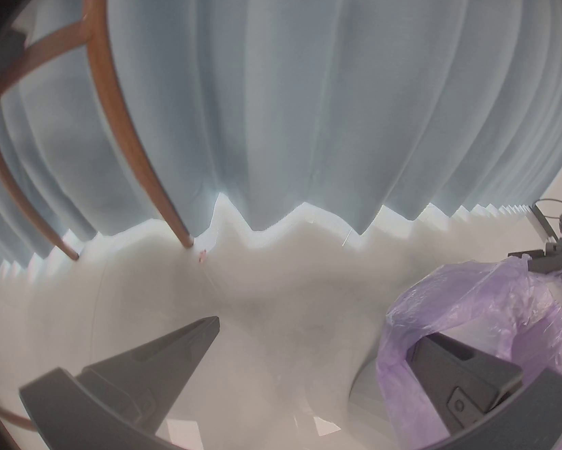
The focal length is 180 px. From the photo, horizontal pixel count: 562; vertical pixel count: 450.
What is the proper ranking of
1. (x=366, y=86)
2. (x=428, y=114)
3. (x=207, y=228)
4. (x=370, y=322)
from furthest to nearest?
(x=207, y=228), (x=370, y=322), (x=366, y=86), (x=428, y=114)

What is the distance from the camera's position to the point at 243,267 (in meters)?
0.337

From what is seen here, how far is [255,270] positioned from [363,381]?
0.917 ft

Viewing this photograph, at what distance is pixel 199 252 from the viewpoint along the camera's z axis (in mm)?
350

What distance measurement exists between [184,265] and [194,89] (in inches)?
12.25

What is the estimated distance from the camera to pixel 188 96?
20.9cm

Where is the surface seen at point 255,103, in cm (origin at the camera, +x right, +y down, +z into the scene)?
(-3.1, -13.7, 17.6)

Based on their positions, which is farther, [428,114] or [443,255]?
[443,255]

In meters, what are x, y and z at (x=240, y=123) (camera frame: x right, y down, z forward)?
(-0.053, -0.129, 0.207)

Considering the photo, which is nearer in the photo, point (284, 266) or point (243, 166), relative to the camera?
point (243, 166)

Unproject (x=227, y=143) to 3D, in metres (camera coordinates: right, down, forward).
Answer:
(-0.088, -0.131, 0.268)

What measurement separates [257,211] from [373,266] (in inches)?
10.82

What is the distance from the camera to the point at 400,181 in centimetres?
35.9

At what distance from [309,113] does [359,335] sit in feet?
1.266

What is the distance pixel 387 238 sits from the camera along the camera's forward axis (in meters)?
0.403

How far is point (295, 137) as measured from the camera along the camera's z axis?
0.262m

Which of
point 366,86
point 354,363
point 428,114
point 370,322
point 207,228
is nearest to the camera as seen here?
point 428,114

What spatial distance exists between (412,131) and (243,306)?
38.1 centimetres

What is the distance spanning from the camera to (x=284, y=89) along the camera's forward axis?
184 mm

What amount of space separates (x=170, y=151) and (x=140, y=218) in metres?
0.209

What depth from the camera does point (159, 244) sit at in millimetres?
354

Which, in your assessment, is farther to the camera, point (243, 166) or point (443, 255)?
point (443, 255)

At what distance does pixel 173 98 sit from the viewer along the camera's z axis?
185mm
